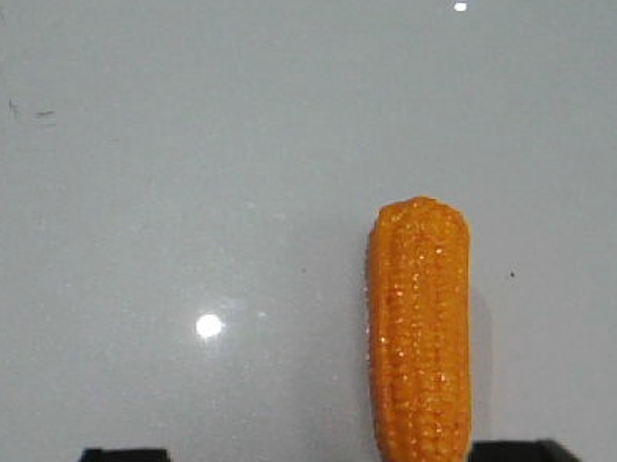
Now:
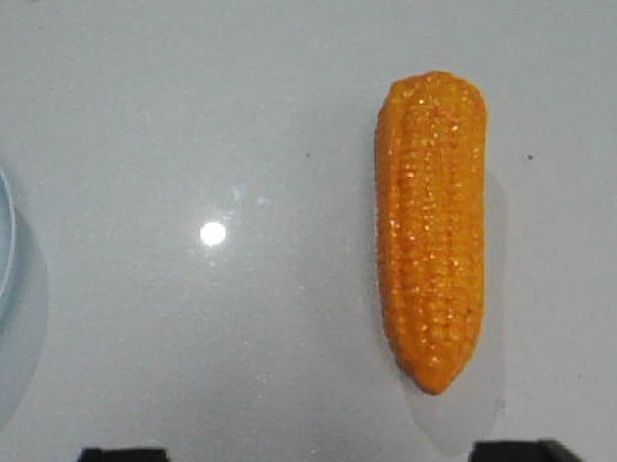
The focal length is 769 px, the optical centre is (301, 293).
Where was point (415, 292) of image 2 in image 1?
[405, 406]
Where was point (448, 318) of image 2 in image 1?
[437, 432]
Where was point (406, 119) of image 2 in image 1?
[394, 242]
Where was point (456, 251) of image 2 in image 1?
[443, 366]
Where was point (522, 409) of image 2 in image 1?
out of view
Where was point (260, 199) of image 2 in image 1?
[257, 313]
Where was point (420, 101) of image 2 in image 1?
[407, 225]
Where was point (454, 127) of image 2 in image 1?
[439, 250]
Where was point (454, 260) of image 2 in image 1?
[442, 375]
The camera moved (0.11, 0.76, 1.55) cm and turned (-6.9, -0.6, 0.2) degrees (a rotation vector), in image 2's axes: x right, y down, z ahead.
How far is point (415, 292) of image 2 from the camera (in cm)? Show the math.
Match in image 1: (405, 406)
Lens distortion: small
Corrected for the turn = (405, 406) rotated by (6.9, 0.6, -0.2) degrees = (412, 312)
Shift in y = 312 - 292 = 20 px
Pixels from centre = 312 - 293 = 19 px
Depth = (focal length × move down - pixels from centre × move ahead) / shift = (769 × 0.76 - 19 × 1.55) / 20 = (584.44 - 29.45) / 20 = 554.99 / 20 = 27.7 cm
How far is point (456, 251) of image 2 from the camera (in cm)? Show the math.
Match in image 1: (443, 366)
Lens distortion: small
Corrected for the turn = (443, 366) rotated by (6.9, 0.6, -0.2) degrees = (451, 273)
Shift in y = 273 - 251 = 22 px
Pixels from centre = 273 - 293 = -20 px
Depth = (focal length × move down - pixels from centre × move ahead) / shift = (769 × 0.76 - (-20) × 1.55) / 22 = (584.44 - (-31)) / 22 = 615.44 / 22 = 28.0 cm
